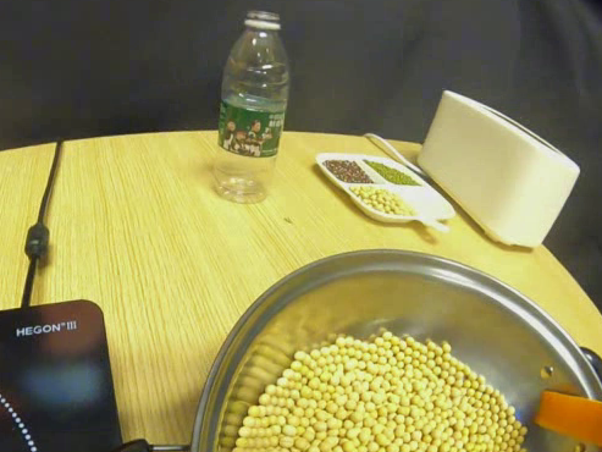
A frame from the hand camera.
Q: Please tell me the depth of the spot at (432, 73) as seen from the camera. [centimeters]
A: 74.3 cm.
Q: Please tell me the depth of the spot at (77, 137) as seen from the camera. [centimeters]
A: 52.6 cm.
Q: Please tell me the depth of the spot at (175, 95) as seen from the camera. [centimeters]
A: 55.9 cm.
